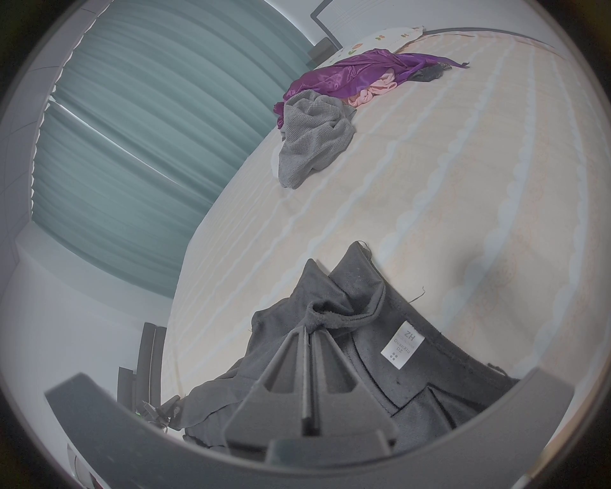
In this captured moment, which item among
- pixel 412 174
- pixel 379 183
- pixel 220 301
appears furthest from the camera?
pixel 220 301

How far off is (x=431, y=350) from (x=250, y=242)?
342 mm

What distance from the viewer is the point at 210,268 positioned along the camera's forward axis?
0.471 metres

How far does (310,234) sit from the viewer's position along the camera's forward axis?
0.227 m

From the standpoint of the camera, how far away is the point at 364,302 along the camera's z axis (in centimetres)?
13.2

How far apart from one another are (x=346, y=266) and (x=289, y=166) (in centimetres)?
22.3

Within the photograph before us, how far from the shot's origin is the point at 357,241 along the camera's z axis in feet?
0.525

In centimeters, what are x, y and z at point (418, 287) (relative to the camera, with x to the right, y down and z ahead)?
(9.0, 3.4, 11.4)

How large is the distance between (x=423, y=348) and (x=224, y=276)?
0.390 meters

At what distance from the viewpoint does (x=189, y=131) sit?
1.018 metres

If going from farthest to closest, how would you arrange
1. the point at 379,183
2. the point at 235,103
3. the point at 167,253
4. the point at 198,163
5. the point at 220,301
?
the point at 167,253 → the point at 198,163 → the point at 235,103 → the point at 220,301 → the point at 379,183

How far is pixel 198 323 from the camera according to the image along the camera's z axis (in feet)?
1.231

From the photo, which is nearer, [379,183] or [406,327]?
[406,327]

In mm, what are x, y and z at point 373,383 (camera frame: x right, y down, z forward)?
(53, 107, 100)

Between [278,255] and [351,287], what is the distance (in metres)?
0.140

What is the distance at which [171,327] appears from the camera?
0.613 metres

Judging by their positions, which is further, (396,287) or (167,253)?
(167,253)

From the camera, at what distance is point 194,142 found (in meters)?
1.085

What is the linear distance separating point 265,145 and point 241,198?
418 mm

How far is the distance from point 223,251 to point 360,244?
0.411 m

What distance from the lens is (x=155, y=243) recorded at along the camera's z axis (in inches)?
57.95

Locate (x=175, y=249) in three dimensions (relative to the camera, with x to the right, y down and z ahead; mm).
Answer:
(-1500, 48, 1605)

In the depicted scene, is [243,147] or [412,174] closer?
[412,174]
